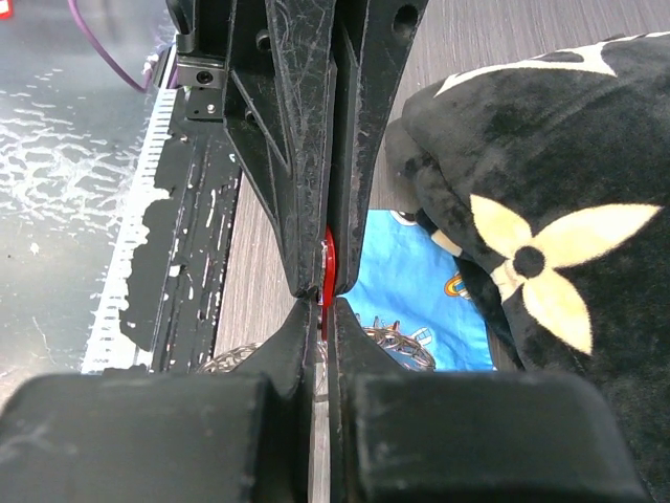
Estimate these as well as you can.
lens-to-surface at (169, 303) distance = 43.4 centimetres
straight-line distance the surface at (169, 303) to the surface at (156, 253) = 6.2 centimetres
distance from camera to the surface at (291, 81) = 10.8 centimetres
camera range to the surface at (525, 18) = 59.2 centimetres
range to the surface at (107, 187) = 49.3 centimetres
